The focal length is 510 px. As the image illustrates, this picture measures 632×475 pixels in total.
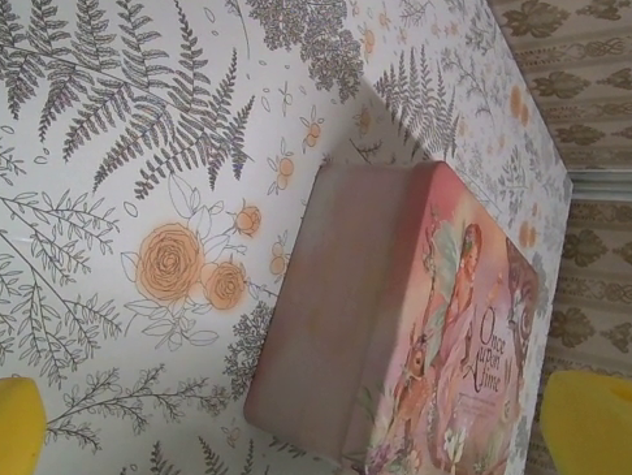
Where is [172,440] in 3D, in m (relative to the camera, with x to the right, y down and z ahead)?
(-0.075, 0.106, 0.265)

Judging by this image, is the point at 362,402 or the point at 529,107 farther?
the point at 529,107

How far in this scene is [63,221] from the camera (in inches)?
8.14

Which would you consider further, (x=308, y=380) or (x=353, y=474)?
(x=308, y=380)

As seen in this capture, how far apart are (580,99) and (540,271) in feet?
0.83

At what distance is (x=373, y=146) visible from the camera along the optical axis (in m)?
0.39

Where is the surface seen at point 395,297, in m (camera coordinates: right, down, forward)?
(0.042, 0.031, 0.272)

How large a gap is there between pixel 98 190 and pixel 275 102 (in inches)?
4.93

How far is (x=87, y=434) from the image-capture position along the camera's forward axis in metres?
0.23

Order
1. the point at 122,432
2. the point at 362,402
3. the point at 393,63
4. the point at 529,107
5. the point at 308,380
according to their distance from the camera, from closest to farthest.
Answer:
the point at 122,432 < the point at 362,402 < the point at 308,380 < the point at 393,63 < the point at 529,107

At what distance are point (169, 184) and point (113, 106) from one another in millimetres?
46

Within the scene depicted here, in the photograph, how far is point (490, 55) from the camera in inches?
22.14

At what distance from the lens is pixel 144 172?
236 mm

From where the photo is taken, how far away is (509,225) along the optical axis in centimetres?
65.2

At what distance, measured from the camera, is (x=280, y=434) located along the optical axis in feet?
0.95

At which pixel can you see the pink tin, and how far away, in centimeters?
(384, 315), 27.2 centimeters

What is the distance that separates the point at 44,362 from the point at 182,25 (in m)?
0.17

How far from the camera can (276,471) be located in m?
0.34
